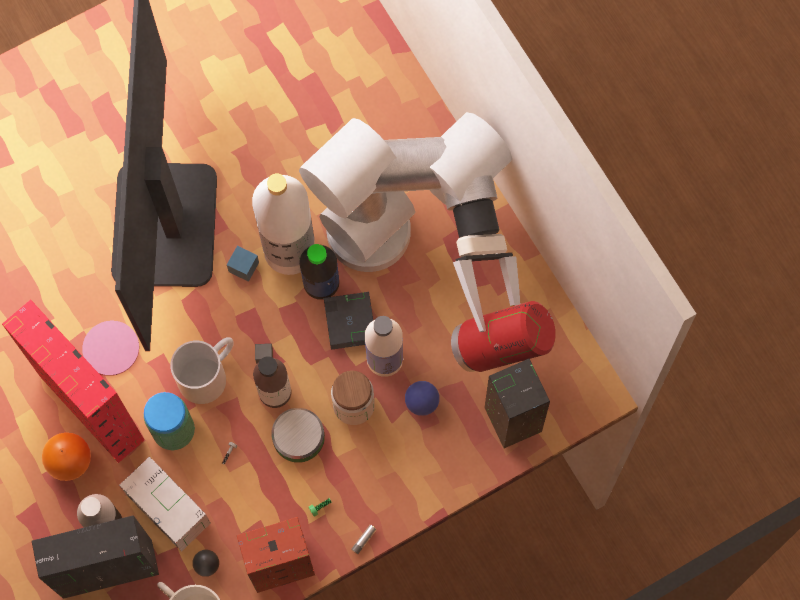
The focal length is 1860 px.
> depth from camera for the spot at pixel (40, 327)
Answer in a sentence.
The z-distance from the camera to the spot at pixel (40, 327) is 2.79 m.
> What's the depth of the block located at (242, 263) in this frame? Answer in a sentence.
The block located at (242, 263) has a depth from the camera of 3.09 m.
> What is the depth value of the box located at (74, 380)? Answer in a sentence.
The z-distance from the camera to the box located at (74, 380) is 2.76 m.
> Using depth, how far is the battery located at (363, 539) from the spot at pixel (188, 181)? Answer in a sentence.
distance from the battery located at (363, 539) to the spot at pixel (188, 181) is roughly 0.69 m
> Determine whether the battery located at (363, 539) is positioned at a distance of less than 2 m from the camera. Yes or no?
No
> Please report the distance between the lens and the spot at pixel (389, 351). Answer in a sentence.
Along the camera's viewing axis, the spot at pixel (389, 351) is 2.94 m out.
